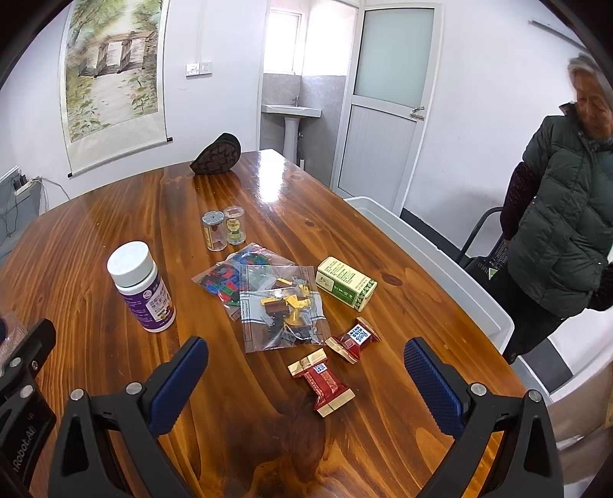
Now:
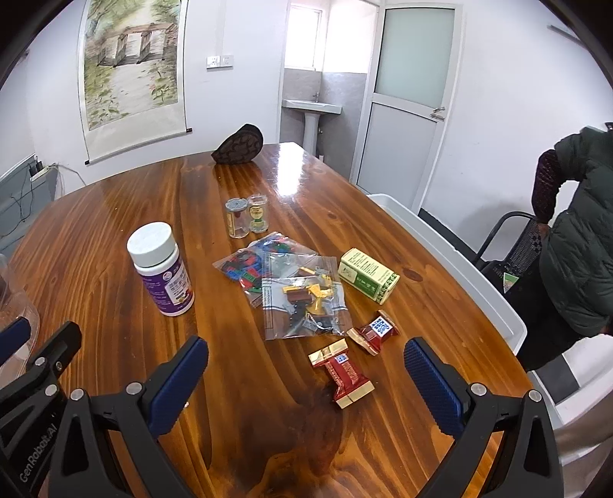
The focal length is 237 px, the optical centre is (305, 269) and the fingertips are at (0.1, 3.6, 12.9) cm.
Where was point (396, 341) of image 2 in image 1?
[376, 347]
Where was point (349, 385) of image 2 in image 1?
[329, 394]
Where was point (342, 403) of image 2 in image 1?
[323, 412]
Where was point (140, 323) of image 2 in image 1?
[125, 340]
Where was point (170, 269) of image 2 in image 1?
[149, 288]
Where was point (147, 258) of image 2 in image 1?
[127, 278]
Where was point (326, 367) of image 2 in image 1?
[305, 377]
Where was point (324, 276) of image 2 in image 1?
[301, 286]
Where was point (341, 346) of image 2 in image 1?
[319, 355]
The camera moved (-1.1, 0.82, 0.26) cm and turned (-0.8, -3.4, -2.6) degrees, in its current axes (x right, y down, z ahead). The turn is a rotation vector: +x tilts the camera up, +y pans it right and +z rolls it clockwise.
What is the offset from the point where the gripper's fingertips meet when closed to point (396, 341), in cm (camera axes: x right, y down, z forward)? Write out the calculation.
Same point in image 1: (376, 347)
Lens distortion: small
Corrected for the turn = (376, 347) rotated by (0.8, 3.4, 2.6) degrees = (388, 348)
Parallax in x = 388 - 396 = -8 px, too small to triangulate
Depth ~ 23.9 cm
Right of the camera ~ 10.0 cm
Down from the camera ~ 8.0 cm
From the fingertips = (right, down, depth) - fingertips = (10.0, 8.0, 23.9) - (0.1, 3.6, 12.9) = (9.9, 4.4, 11.0) cm
Between the fingers? no
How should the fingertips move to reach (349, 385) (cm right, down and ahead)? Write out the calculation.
Same point in image 1: (329, 394)
Lens distortion: too large to triangulate
Depth ~ 18.8 cm
Right of the camera ~ 3.8 cm
Down from the camera ~ 10.2 cm
From the fingertips = (right, down, depth) - fingertips = (3.8, 10.2, 18.8) - (0.1, 3.6, 12.9) = (3.7, 6.6, 5.9) cm
Between the fingers? no
